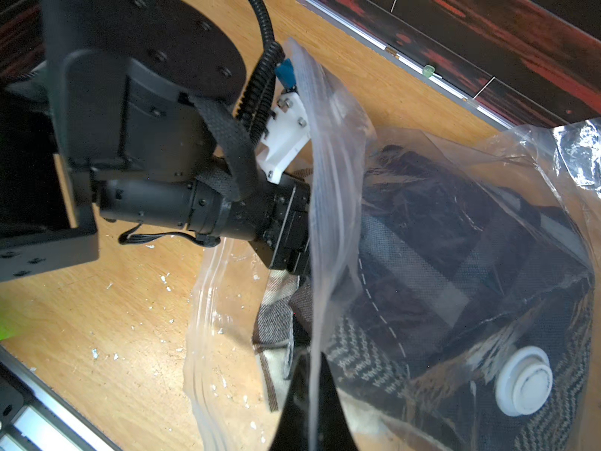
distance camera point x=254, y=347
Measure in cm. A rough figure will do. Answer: ~33cm
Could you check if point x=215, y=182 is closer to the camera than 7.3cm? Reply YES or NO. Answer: NO
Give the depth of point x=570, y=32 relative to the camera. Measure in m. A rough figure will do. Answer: ~0.35m
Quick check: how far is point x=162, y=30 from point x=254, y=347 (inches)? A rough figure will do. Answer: ~13in
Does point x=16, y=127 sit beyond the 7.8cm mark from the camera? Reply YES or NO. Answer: YES
